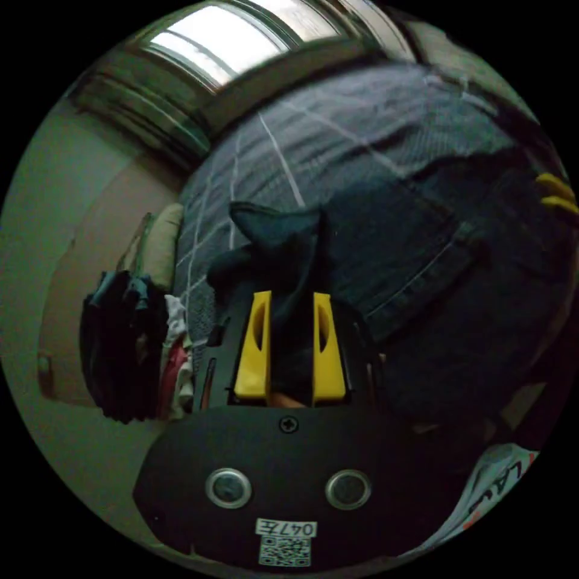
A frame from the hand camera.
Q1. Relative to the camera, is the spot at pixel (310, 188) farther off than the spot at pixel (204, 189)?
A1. no

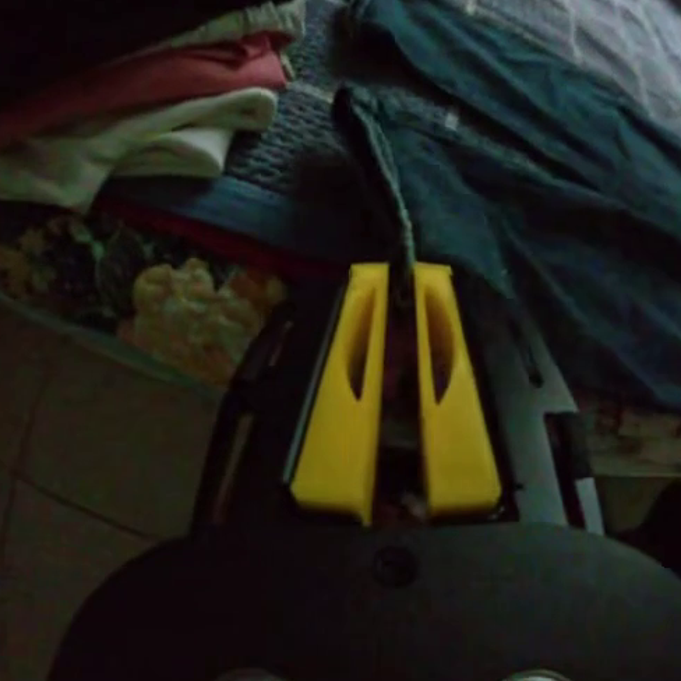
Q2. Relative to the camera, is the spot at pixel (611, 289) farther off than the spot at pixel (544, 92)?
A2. no

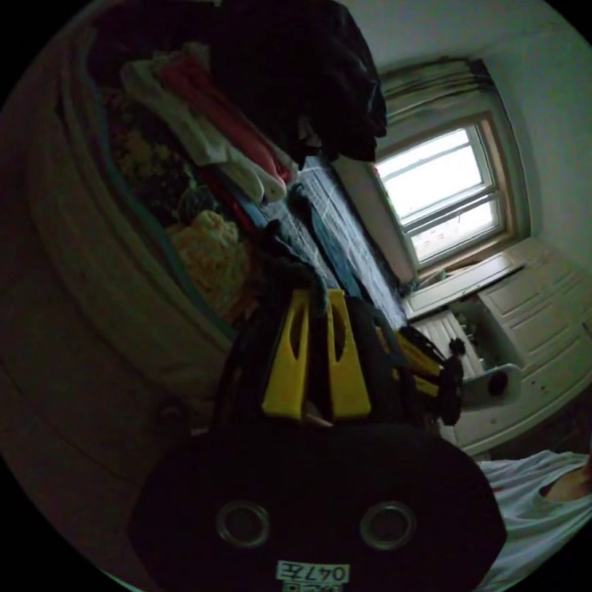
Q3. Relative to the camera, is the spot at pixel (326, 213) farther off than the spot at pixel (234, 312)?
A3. yes

